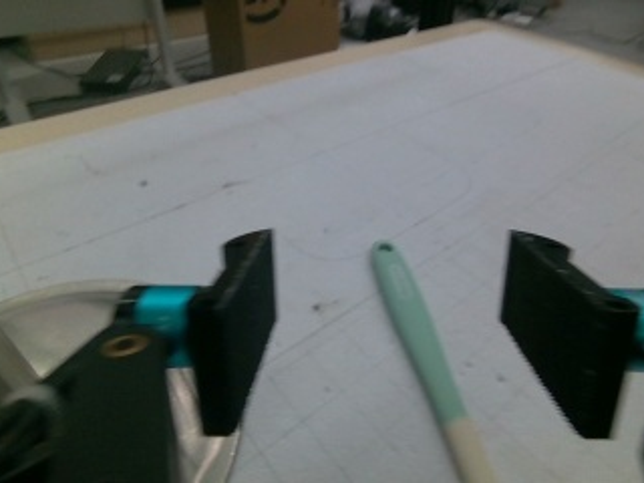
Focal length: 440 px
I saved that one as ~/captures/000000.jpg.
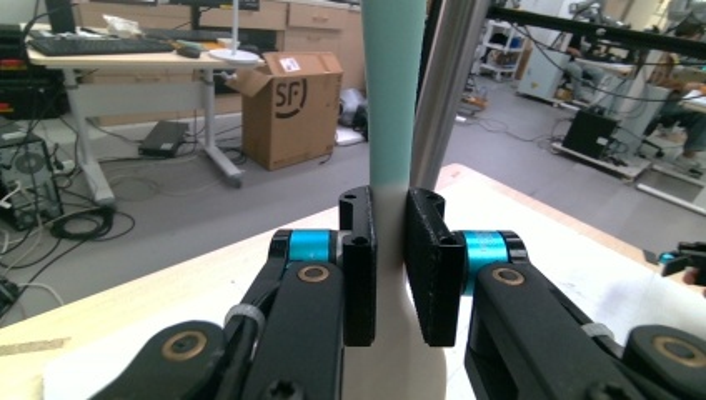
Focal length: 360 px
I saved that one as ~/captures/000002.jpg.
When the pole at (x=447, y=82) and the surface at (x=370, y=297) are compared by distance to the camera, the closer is the surface at (x=370, y=297).
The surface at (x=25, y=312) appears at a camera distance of 108.2cm.
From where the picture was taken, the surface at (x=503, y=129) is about 365.8cm away.
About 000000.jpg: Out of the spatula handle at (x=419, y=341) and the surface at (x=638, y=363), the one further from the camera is the spatula handle at (x=419, y=341).
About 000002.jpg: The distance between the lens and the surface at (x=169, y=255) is 138.4cm.
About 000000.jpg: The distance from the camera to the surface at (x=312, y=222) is 26.4cm.
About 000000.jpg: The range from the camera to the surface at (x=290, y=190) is 29.0cm.
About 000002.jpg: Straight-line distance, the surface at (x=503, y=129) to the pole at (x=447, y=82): 385.6cm.
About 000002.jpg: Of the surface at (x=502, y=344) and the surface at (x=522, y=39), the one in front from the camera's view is the surface at (x=502, y=344).
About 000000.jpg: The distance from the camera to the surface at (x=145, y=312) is 7.7cm.
